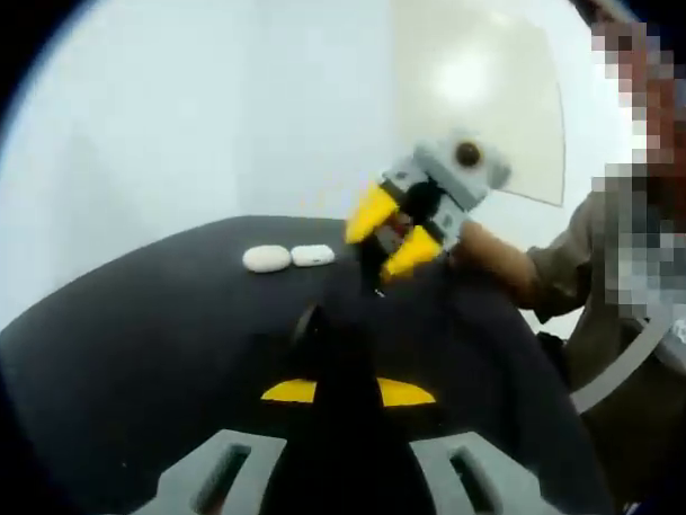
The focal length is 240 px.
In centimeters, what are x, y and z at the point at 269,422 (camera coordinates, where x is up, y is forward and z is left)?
(-5.5, 6.3, 2.5)

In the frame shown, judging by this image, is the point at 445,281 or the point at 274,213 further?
the point at 274,213

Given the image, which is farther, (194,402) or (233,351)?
(233,351)

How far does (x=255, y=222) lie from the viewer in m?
0.64

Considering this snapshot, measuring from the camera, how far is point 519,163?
1.712ft

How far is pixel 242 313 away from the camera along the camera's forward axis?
202 millimetres

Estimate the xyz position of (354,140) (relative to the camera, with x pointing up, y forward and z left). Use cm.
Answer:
(34.5, 64.1, -3.1)

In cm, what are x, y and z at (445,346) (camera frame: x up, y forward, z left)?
(-7.0, 16.6, -8.1)

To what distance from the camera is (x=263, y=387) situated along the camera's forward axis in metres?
0.12

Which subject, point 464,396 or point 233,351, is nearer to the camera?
point 464,396

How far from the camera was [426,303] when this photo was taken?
232 millimetres

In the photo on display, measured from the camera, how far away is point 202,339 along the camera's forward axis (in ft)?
0.52

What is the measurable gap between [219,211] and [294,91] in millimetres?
458

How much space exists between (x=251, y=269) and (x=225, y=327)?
0.387ft

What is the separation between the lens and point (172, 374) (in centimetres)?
11.8

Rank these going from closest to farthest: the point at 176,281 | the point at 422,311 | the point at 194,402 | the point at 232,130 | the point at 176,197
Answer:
the point at 194,402, the point at 422,311, the point at 176,281, the point at 176,197, the point at 232,130

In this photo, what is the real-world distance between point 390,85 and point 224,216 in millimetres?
666

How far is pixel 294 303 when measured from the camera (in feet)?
0.74

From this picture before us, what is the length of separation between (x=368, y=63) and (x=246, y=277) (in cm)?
70.0

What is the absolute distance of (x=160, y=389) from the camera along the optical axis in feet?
0.34

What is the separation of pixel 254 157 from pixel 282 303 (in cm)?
67.5

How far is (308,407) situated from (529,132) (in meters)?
0.82

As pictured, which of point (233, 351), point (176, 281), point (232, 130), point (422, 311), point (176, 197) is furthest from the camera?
point (232, 130)
